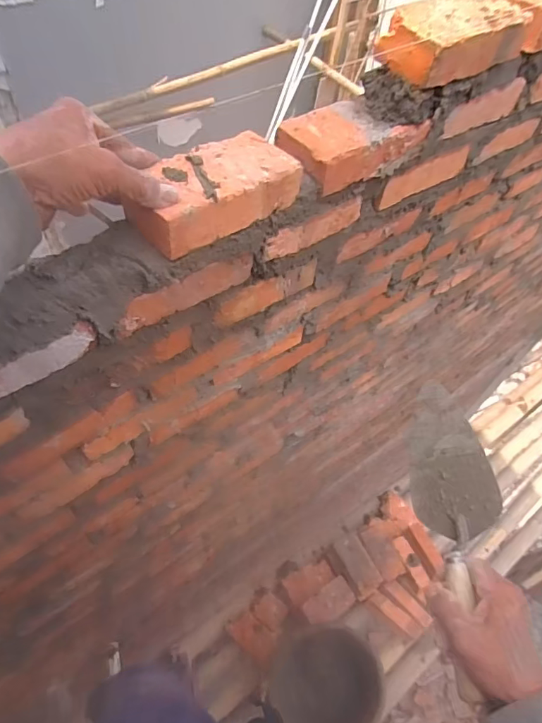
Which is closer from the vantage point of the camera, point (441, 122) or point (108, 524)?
point (441, 122)

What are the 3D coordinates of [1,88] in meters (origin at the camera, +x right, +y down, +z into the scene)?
(-1.288, -1.293, 2.297)

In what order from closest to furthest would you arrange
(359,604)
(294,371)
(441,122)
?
(441,122) → (294,371) → (359,604)

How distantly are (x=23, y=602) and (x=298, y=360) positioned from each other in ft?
1.835

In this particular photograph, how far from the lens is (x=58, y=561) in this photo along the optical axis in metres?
0.669

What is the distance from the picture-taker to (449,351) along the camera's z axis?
1.321 meters

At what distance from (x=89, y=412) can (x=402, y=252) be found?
1.557 feet

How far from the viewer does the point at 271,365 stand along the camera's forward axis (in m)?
0.673

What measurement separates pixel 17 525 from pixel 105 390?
22.6cm

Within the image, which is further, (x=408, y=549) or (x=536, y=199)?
(x=408, y=549)

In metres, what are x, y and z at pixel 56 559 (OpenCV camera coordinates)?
(-0.314, 0.288, 0.659)

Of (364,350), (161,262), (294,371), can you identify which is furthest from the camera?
(364,350)

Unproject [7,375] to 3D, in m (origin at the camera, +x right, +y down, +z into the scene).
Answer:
(-0.214, 0.012, 0.376)

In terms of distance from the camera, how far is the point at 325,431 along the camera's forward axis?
1037 mm

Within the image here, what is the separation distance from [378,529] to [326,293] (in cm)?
91.6

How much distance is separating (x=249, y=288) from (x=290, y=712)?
107.7 centimetres

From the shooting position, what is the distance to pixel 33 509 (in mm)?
535

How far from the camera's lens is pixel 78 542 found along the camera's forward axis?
66.6 centimetres

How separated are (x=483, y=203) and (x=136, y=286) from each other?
580 mm

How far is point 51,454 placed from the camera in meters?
0.475

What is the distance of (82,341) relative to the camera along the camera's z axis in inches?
15.87

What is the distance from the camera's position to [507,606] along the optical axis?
1.338ft

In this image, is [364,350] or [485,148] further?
[364,350]
